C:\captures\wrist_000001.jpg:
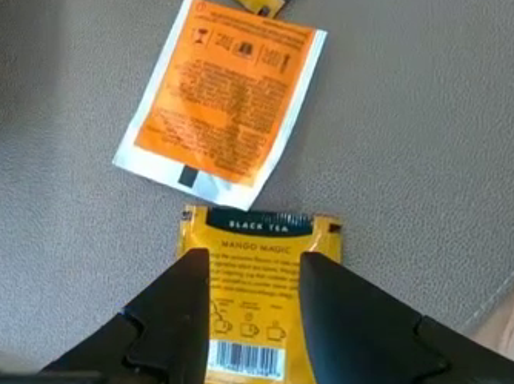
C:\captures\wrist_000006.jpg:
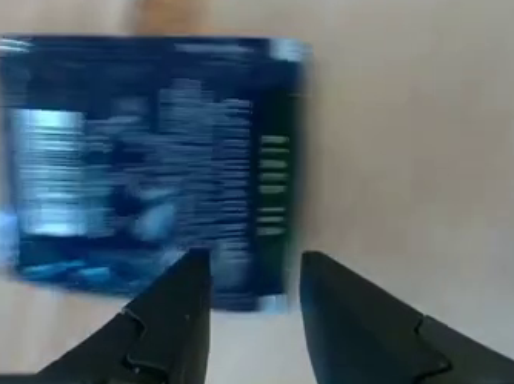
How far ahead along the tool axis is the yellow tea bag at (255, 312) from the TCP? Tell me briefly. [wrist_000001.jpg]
76 mm forward.

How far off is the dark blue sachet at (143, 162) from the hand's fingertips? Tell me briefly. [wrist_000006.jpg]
Around 41 mm to the dark blue sachet at (143, 162).

